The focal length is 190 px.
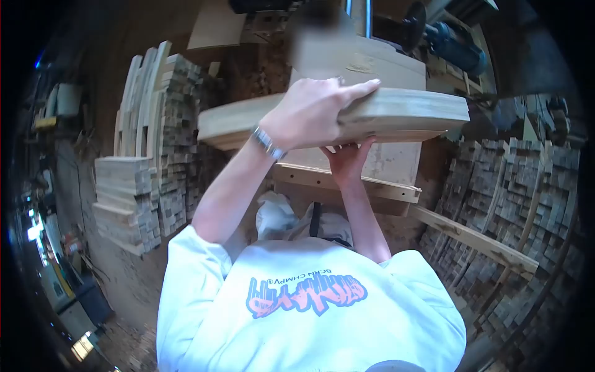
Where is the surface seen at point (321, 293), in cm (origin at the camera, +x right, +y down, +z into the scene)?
(2.9, 15.6, 25.2)

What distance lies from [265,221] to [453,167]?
50.97 inches

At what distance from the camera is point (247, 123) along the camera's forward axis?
258 millimetres

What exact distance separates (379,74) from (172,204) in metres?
1.096

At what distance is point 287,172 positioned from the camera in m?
0.526

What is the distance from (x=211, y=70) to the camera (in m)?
1.062

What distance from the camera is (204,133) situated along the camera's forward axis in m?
0.265

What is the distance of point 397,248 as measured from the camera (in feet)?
4.536

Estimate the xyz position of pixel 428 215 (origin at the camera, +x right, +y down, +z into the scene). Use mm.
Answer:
(705, 151, 882)

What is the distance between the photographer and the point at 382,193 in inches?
20.96

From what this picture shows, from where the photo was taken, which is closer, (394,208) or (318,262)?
(318,262)

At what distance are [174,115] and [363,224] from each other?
0.949 metres

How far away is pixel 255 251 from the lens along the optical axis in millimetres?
381

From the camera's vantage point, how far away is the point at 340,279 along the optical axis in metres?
0.286

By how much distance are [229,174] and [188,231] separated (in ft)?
0.376

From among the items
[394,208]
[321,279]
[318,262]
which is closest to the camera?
[321,279]

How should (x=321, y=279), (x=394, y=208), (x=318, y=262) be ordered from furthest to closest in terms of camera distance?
(x=394, y=208)
(x=318, y=262)
(x=321, y=279)

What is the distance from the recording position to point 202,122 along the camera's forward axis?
0.264m

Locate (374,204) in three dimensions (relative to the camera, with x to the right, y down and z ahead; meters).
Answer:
(0.223, 0.049, 0.558)

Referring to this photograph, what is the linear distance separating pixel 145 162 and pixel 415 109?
914 millimetres

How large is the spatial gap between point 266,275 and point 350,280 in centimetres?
15.0
